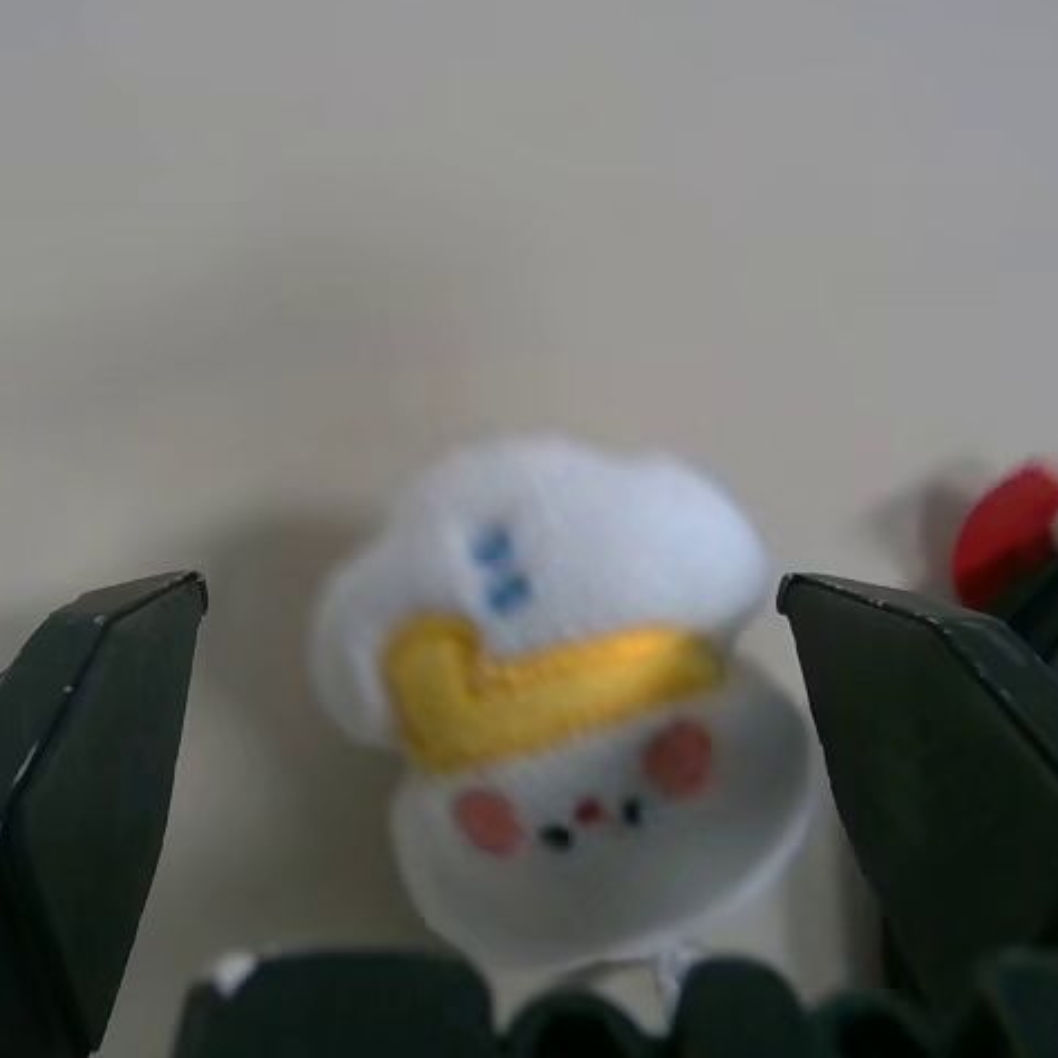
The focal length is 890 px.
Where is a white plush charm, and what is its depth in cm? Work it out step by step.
Location: (546, 683)
Endpoints: (499, 445), (620, 958)
Span in pixels = √((620 − 499)² + (958 − 445)²) = 527 px
Physical span ≈ 6.4 cm
Distance = focal length × physical span / span in pixels = 890 × 6.4 / 527 = 10.8 cm
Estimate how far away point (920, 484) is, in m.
0.165
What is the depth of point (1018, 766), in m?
0.065
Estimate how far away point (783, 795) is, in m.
0.103
